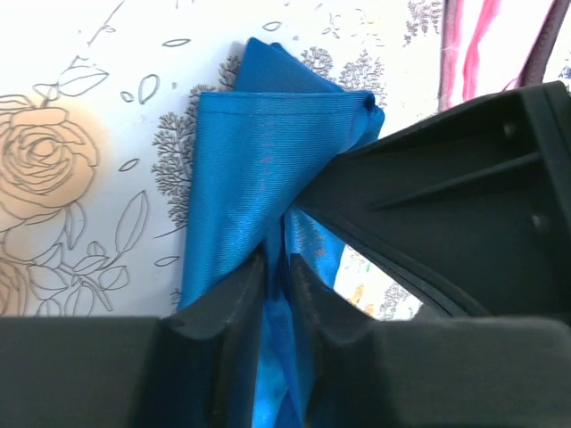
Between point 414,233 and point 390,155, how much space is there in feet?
0.097

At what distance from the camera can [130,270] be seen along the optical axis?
113 millimetres

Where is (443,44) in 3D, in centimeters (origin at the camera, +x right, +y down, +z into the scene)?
(9.9, -10.4, 20.7)

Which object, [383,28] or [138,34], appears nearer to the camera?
[138,34]

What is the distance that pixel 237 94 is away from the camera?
100 millimetres

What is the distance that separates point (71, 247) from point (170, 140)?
1.64 inches

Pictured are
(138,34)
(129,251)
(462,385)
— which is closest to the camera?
(462,385)

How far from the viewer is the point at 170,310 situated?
131mm

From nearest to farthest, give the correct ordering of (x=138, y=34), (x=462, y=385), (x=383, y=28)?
(x=462, y=385) → (x=138, y=34) → (x=383, y=28)

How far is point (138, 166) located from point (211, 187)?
0.022m

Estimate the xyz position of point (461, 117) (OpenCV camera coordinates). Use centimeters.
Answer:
(5.5, -3.0, 10.5)

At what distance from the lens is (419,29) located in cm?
18.3

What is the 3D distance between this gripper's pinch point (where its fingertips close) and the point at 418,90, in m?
0.138

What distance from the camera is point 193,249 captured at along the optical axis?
118mm

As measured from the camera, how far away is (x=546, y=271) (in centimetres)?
8.7

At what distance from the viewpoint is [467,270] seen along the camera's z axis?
9.5cm

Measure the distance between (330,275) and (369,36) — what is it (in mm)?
113

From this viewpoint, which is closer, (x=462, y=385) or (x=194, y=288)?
(x=462, y=385)

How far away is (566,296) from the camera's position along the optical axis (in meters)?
0.082

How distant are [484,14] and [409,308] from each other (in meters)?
0.265

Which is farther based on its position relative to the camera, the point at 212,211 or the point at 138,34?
the point at 212,211

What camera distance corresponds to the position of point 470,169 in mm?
106

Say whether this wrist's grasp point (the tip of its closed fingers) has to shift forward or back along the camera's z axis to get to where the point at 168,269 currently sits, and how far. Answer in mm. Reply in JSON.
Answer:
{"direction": "back", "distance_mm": 26}

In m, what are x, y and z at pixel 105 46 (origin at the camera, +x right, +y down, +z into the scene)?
(-0.043, -0.042, 0.085)

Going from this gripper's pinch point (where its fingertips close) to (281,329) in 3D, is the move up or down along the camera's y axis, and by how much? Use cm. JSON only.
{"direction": "down", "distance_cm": 3.3}

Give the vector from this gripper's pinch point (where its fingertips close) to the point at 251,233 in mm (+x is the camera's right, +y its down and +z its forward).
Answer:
(-8, -13, -31)
